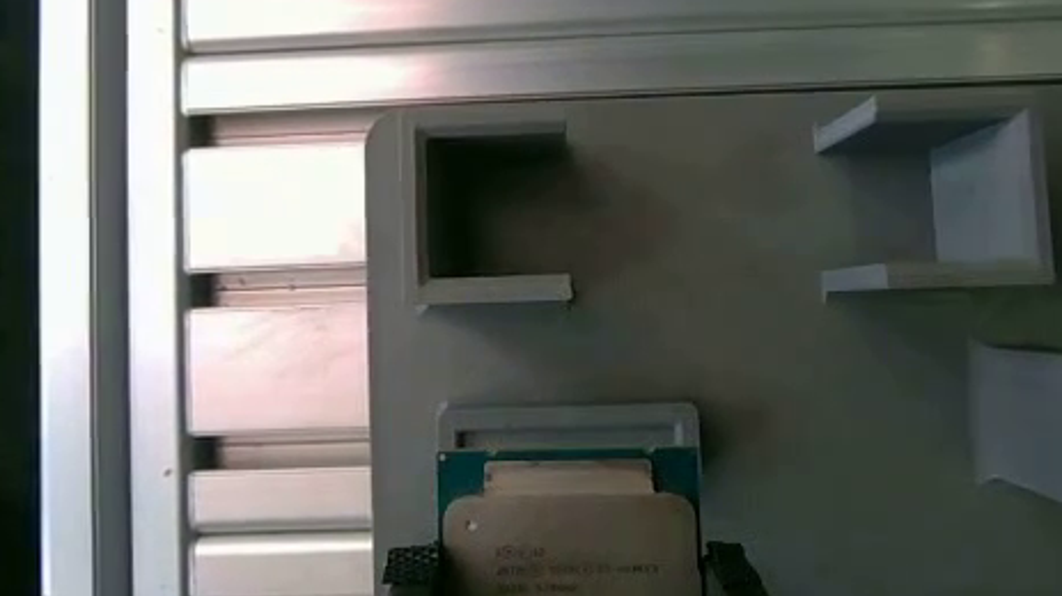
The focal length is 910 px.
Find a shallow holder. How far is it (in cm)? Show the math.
Pixel: (975, 184)
Opposite edges: (929, 101), (938, 286)
Span in the image = sqrt((938 - 929)^2 + (286 - 101)^2) = 185 px
Real span: about 3.7 cm
Depth = focal length * real span / span in the image = 910 * 3.7 / 185 = 18.2 cm
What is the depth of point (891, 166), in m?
0.22
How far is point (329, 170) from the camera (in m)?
0.23
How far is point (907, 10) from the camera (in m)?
0.23
